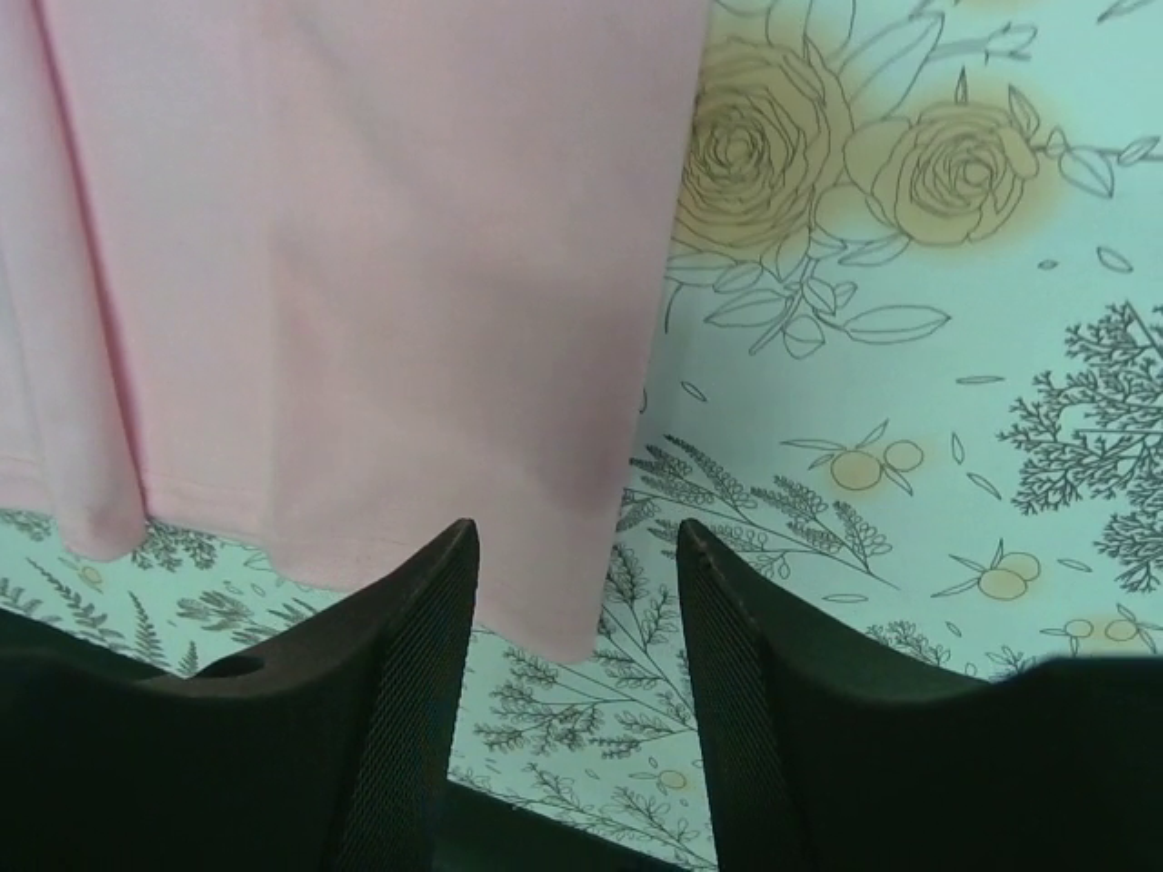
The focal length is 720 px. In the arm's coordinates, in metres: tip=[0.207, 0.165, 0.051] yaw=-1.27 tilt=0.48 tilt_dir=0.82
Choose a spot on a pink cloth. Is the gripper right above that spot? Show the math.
Pink cloth: pixel (333, 249)
Going straight down, the gripper lands at: (613, 455)
Gap right in the image ≈ -0.070 m
Gap up in the image ≈ 0.049 m
Image right, in the arm's axes = (cos(yaw), sin(yaw)) = (cos(-1.27), sin(-1.27)) = (0.296, -0.955)
Image up, in the arm's axes = (-sin(yaw), cos(yaw)) = (0.955, 0.296)
Move = gap right · image right + gap up · image up = -0.070 · (0.296, -0.955) + 0.049 · (0.955, 0.296) = (0.026, 0.081) m
Target = tip + move = (0.207, 0.165) + (0.026, 0.081) = (0.233, 0.246) m
Distance to move = √(0.026² + 0.081²) = 0.085 m
Lined up (within 0.02 m)? 0.085 ≥ 0.02, so no
